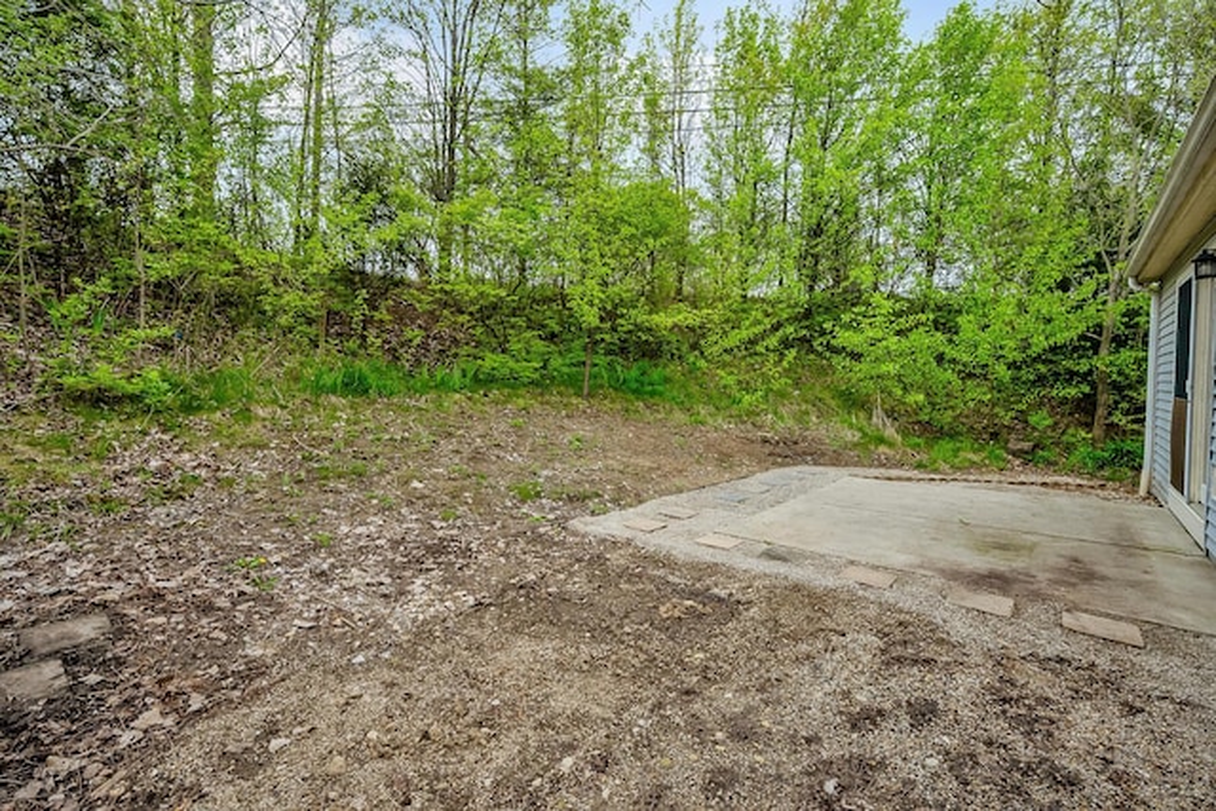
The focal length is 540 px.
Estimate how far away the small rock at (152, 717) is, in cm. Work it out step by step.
Opposite edges: (129, 724), (175, 719)
Actual size: about 13.6 cm
Size in pixels = sqrt((175 - 129)^2 + (724 - 719)^2) = 46 px
Distance = focal length * actual size / size in pixels = 540 * 13.6 / 46 = 159.7 cm
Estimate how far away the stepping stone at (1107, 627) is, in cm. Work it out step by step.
Opposite edges: (1061, 618), (1143, 637)
Actual size: about 34.1 cm
Size in pixels = sqrt((1143 - 1061)^2 + (637 - 618)^2) = 84 px
Distance = focal length * actual size / size in pixels = 540 * 34.1 / 84 = 219.2 cm
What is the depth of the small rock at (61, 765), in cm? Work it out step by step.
Opposite edges: (45, 763), (81, 765)
Actual size: about 9.6 cm
Size in pixels = sqrt((81 - 45)^2 + (765 - 763)^2) = 36 px
Distance = focal length * actual size / size in pixels = 540 * 9.6 / 36 = 144.0 cm
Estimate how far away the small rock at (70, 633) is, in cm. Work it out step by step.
Opposite edges: (21, 645), (110, 622)
Actual size: about 33.8 cm
Size in pixels = sqrt((110 - 21)^2 + (645 - 622)^2) = 92 px
Distance = focal length * actual size / size in pixels = 540 * 33.8 / 92 = 198.4 cm
